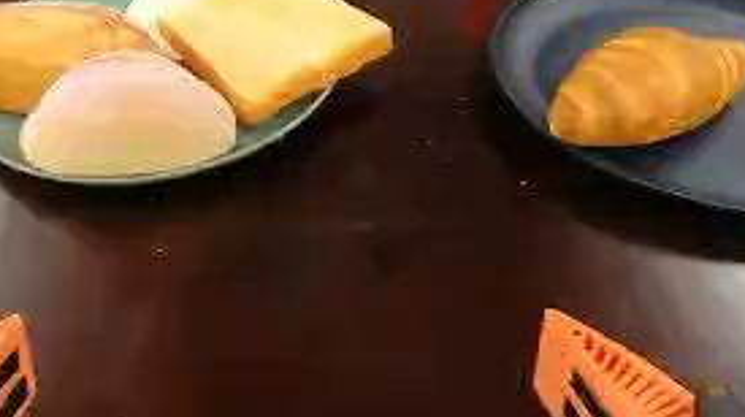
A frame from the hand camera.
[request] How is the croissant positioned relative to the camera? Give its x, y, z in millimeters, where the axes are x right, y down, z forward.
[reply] (197, -64, 341)
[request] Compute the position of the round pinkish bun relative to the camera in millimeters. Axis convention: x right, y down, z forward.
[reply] (-79, -45, 331)
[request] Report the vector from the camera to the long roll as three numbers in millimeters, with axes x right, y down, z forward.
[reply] (-139, -88, 376)
